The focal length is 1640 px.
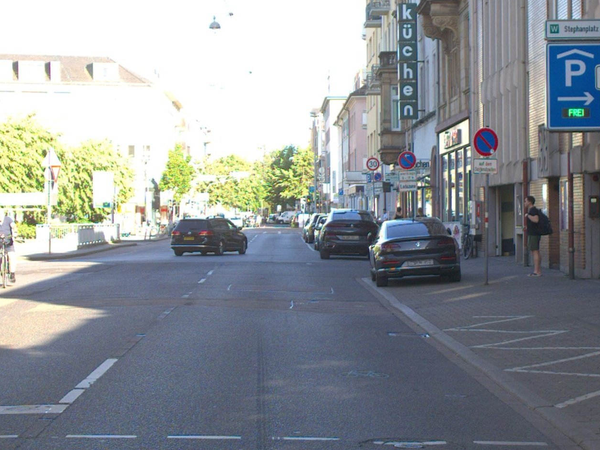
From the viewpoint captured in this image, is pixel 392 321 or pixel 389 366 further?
pixel 392 321

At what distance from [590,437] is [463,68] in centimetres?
4723

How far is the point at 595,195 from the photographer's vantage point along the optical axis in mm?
33741

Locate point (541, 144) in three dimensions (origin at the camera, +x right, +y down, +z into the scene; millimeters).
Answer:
(6071, -2005, 41308)

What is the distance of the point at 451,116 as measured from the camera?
61.8m

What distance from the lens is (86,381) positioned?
1491 centimetres

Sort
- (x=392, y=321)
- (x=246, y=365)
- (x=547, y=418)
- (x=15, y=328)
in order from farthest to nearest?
(x=392, y=321), (x=15, y=328), (x=246, y=365), (x=547, y=418)

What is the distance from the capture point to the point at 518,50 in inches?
1734

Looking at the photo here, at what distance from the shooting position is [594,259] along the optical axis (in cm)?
3379

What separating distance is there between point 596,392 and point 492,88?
37057mm

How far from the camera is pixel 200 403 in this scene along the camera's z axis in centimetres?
1329

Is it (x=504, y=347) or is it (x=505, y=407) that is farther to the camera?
(x=504, y=347)

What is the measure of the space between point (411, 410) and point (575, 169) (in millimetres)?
23398

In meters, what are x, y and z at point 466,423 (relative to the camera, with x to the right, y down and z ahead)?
(1.26, 1.49, 12.40)

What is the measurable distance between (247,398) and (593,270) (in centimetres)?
2116

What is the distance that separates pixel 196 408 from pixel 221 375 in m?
2.60

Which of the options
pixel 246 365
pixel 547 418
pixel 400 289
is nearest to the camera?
pixel 547 418

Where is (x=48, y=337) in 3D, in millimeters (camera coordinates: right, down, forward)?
(-3150, 1398, 20539)

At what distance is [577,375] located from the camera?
1569cm

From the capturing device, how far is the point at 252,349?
18.7 meters

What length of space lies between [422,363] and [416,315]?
884 centimetres

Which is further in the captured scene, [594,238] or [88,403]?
[594,238]

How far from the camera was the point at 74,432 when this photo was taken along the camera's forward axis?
1151 cm
